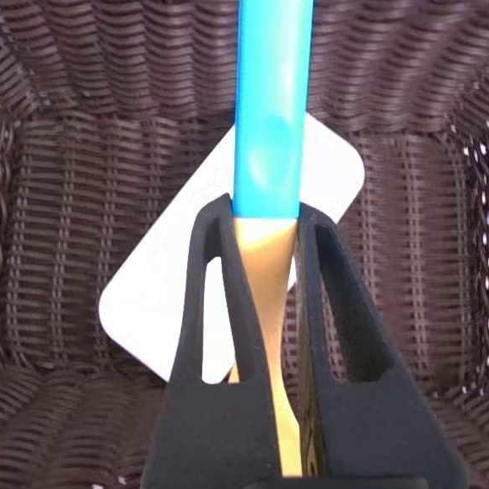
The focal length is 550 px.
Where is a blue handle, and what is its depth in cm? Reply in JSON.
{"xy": [267, 170], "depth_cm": 11.8}
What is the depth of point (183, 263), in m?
0.233
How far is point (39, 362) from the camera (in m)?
0.256
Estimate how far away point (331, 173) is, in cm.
24.7
